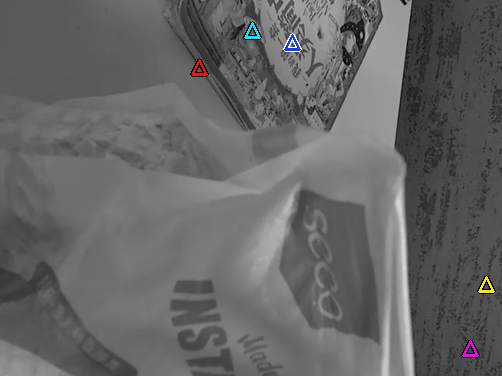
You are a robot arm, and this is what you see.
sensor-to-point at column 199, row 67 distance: 301 mm.
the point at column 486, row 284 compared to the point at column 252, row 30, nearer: The point at column 252, row 30.
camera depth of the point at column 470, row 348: 530 mm.
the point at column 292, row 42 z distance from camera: 360 mm.
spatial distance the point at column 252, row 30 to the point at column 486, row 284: 426 mm.
